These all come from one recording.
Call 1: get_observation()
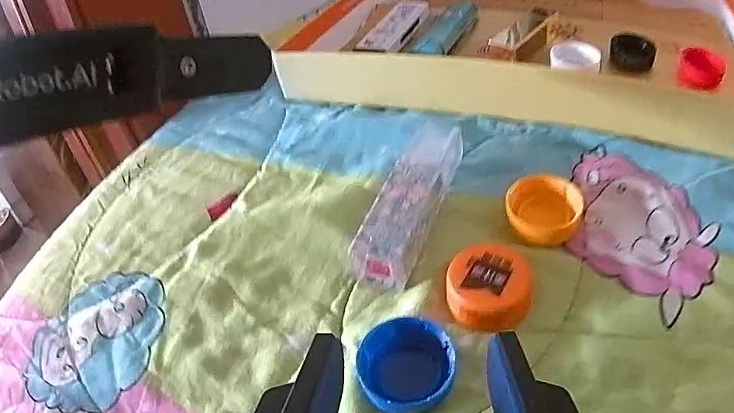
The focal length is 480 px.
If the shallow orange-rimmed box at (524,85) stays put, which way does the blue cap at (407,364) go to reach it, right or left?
Right

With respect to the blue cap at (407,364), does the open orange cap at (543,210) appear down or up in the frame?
Up

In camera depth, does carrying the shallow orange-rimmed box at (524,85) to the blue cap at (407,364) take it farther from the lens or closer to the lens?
Closer

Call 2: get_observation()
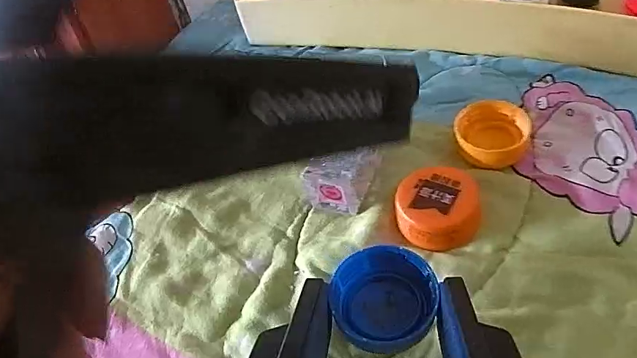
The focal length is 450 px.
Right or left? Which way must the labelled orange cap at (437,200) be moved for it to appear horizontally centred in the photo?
Left

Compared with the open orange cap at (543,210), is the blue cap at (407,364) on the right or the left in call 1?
Left

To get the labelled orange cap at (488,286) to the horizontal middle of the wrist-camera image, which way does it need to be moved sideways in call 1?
Left

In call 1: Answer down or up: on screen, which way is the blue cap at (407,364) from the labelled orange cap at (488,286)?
Down

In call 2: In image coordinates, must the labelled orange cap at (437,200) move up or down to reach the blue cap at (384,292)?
Down

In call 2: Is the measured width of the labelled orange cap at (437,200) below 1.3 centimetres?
No

